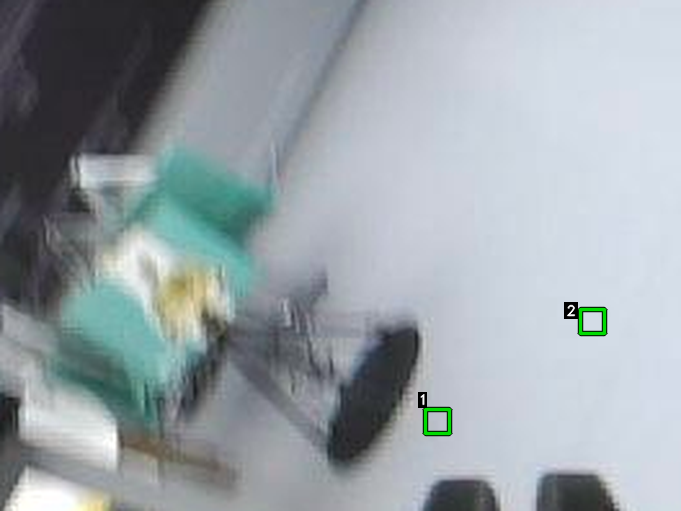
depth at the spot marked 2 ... 8.4 feet
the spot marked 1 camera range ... 10.0 feet
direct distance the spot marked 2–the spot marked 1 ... 2.1 feet
